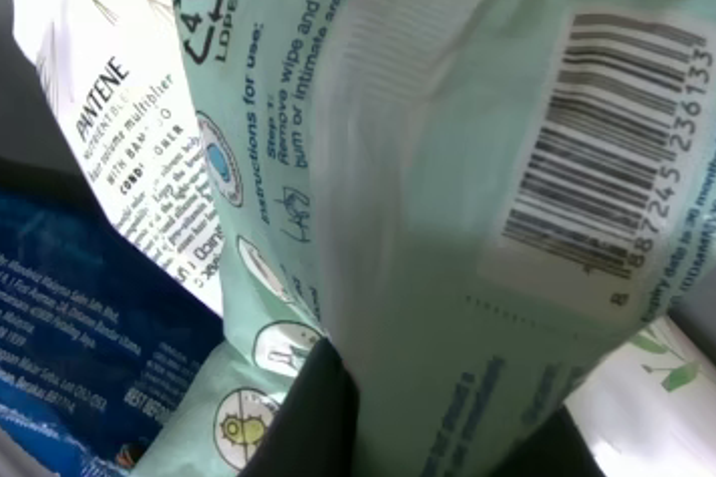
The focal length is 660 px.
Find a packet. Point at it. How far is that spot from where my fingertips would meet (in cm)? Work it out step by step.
Where the fingertips would meet: pixel (407, 376), depth ≈ 9.5 cm
Packet: pixel (588, 73), depth ≈ 6.1 cm
Forward = object depth − fingertip depth = 6.1 − 9.5 = -3.4 cm
Right of the fingertips ≈ 1.7 cm
Down from the fingertips ≈ -4.0 cm
Total distance = √(forward² + right² + down²) = √((-3.4)² + 1.7² + (-4.0)²) = 5.5 cm
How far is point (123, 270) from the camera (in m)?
0.147
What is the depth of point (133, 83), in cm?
12.0
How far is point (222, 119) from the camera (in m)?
0.084
